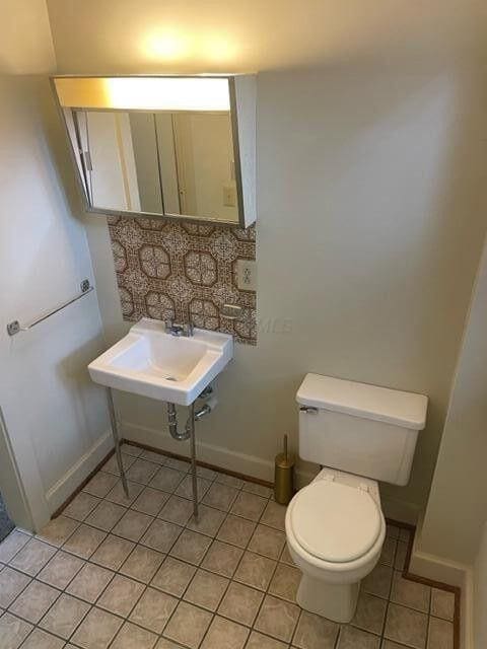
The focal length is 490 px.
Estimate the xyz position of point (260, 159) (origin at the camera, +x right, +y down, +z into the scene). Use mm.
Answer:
(61, -605, 1793)

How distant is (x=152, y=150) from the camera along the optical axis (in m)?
1.85

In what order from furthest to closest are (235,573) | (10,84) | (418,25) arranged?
(235,573), (10,84), (418,25)

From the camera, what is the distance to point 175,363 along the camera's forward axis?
7.52 feet

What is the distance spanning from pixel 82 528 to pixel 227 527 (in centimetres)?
68

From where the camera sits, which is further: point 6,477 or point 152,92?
point 6,477

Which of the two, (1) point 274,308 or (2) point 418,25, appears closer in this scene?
(2) point 418,25

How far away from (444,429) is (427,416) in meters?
0.25

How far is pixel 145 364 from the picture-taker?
2293 mm

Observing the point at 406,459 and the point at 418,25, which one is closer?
the point at 418,25

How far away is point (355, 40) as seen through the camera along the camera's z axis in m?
1.52

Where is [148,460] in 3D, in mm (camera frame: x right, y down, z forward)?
(-520, 749, 2680)

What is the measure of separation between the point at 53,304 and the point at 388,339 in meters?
1.42

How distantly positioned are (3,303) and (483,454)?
72.9 inches

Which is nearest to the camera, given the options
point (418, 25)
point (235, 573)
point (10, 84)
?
point (418, 25)

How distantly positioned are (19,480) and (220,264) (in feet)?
4.19

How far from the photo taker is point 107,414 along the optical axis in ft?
8.77

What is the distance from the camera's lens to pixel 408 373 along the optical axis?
194 centimetres

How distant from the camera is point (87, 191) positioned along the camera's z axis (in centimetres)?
199

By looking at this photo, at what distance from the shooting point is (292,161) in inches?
69.1

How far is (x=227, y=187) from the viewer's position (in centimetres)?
178

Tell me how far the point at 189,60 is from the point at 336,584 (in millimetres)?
1932

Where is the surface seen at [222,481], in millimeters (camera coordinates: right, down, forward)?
(-108, 816, 2543)
